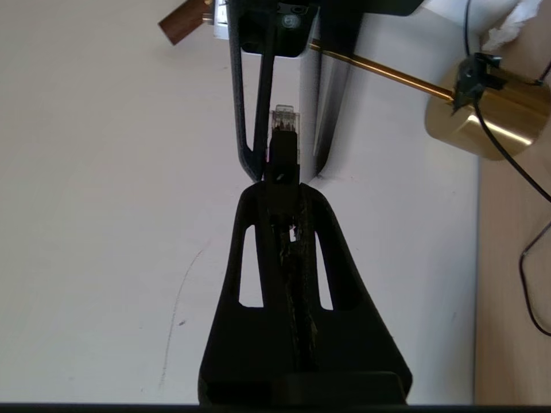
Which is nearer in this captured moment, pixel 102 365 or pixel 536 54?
pixel 102 365

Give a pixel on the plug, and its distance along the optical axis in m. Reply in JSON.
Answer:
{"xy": [284, 122], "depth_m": 0.129}

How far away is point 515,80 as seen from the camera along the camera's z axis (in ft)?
1.68

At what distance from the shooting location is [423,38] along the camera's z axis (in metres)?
0.68

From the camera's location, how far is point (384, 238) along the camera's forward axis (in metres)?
0.52

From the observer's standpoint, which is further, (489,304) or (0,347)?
(489,304)

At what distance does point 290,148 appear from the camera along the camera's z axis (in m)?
0.12

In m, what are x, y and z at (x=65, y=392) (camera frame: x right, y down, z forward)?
(-0.209, 0.185, 0.351)

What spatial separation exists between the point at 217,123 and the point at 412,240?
12.37 inches

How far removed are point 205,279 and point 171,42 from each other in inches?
12.76

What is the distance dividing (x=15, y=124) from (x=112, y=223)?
16.9cm

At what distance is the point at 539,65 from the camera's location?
570 mm

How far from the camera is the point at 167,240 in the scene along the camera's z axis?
431mm

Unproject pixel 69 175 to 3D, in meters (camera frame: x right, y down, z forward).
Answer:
(-0.244, -0.037, 0.422)

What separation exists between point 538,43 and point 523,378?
18.95 inches

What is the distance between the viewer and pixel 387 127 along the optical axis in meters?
0.58

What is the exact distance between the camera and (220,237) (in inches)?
17.77

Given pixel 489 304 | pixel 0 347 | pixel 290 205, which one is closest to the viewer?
pixel 290 205
